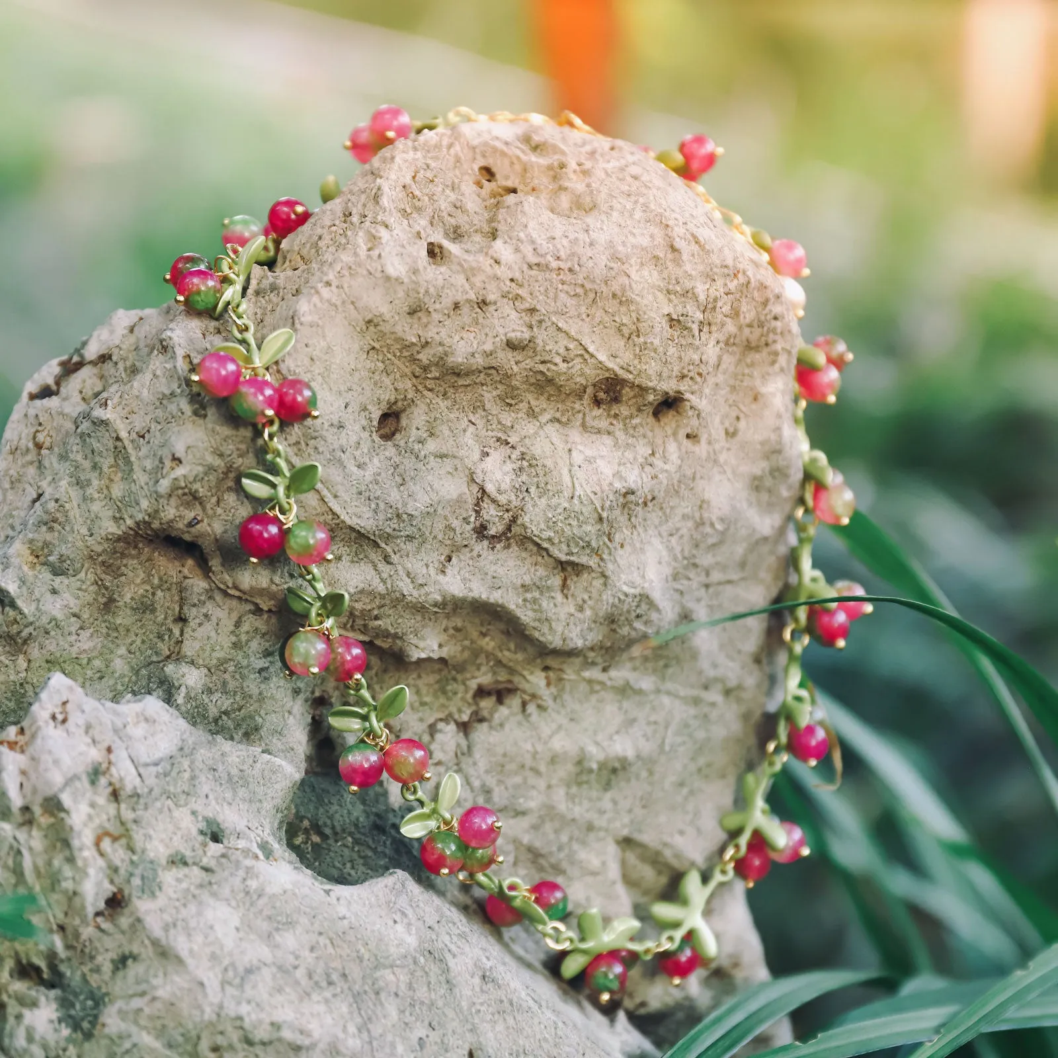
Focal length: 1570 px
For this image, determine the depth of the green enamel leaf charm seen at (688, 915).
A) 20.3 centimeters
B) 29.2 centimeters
B
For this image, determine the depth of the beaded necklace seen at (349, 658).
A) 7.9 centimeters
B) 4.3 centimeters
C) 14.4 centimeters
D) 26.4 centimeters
D
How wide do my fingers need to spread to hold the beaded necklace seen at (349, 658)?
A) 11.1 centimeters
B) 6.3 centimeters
A
